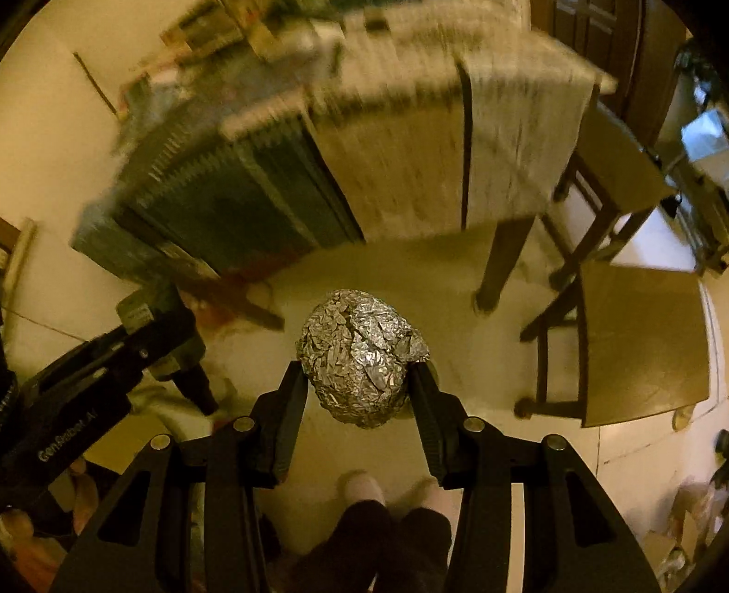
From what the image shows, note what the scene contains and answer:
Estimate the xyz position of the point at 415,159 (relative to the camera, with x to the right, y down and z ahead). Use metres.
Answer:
(0.048, -0.127, 0.241)

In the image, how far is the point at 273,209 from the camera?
303 mm

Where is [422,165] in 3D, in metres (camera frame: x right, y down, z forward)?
(0.056, -0.125, 0.248)

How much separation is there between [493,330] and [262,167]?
0.766m

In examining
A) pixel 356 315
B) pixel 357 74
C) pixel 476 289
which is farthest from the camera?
pixel 476 289

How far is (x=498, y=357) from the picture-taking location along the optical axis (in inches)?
29.90

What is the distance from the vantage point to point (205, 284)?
24.01 inches

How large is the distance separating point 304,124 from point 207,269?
1.072 feet

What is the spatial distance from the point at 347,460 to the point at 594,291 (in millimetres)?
776

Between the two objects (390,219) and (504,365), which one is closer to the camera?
(390,219)

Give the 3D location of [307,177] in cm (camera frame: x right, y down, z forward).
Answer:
(-5.5, -11.7, 25.8)

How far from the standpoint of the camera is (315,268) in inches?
40.23

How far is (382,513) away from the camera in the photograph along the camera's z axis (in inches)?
23.02

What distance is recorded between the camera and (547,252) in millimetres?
814

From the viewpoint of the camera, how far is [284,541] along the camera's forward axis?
694 mm

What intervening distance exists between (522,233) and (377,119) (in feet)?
1.060

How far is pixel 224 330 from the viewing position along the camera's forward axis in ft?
3.372

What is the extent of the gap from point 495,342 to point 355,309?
0.779 meters

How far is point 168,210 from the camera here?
0.276m

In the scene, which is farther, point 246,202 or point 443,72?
point 246,202

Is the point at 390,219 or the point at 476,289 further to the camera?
the point at 476,289

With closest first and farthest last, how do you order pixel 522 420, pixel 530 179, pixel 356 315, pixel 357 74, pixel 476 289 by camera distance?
pixel 356 315
pixel 357 74
pixel 530 179
pixel 522 420
pixel 476 289

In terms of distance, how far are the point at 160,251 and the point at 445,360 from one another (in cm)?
75.4
